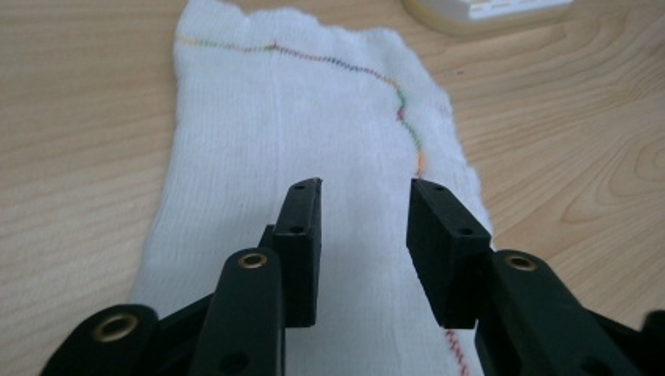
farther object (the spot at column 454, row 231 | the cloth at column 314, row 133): the cloth at column 314, row 133
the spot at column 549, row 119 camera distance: 20.5 centimeters
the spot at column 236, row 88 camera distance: 16.6 centimeters
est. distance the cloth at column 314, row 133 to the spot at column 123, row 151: 8.3 centimeters
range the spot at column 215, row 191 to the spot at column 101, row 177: 4.4 centimeters
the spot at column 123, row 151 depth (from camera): 14.1 centimeters
